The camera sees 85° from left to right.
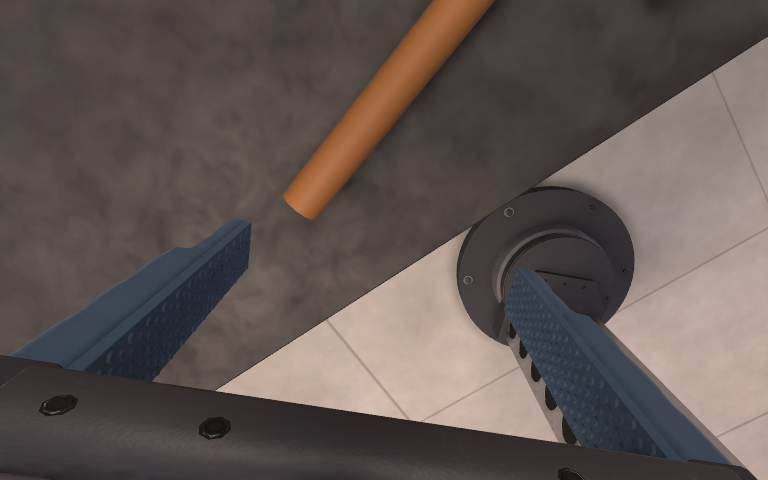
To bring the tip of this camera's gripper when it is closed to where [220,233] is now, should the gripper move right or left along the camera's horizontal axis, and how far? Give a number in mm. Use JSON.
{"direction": "left", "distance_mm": 68}

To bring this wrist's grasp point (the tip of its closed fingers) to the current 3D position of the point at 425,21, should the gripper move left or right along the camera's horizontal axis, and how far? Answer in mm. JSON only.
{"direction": "right", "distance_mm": 28}

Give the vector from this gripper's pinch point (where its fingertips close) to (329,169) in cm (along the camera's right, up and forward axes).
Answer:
(-3.8, 6.4, 9.6)

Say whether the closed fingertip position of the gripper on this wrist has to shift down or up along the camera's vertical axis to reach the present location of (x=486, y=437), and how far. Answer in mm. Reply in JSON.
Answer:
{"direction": "down", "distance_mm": 22}

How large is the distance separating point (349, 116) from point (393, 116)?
3.1 cm

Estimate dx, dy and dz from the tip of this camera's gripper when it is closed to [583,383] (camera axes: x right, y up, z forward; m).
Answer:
(0.064, -0.032, -0.075)

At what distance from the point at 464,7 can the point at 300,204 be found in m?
0.173

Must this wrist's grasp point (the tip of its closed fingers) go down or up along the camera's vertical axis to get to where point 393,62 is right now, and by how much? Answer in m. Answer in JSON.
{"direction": "up", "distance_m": 0.134}

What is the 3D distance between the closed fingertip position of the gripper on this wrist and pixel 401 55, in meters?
0.158

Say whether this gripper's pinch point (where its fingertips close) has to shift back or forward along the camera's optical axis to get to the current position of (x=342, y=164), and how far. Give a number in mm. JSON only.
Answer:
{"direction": "forward", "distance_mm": 97}

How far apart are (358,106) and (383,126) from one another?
0.022m

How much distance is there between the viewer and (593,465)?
0.241 feet

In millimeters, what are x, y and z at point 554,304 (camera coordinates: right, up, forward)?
(68, -26, 168)

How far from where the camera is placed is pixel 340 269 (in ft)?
1.188

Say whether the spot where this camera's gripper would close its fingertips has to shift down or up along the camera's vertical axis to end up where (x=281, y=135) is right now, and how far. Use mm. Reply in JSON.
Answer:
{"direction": "up", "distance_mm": 95}

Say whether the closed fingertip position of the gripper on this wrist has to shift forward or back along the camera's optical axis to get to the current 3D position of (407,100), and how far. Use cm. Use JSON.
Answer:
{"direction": "forward", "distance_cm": 8.8}

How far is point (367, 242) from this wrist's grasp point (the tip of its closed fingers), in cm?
14.8

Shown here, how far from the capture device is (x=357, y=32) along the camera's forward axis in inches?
12.04

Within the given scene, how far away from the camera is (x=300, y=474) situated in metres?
0.061

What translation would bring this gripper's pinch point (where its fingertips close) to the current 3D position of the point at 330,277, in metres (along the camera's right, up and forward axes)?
(-0.045, -0.019, 0.157)
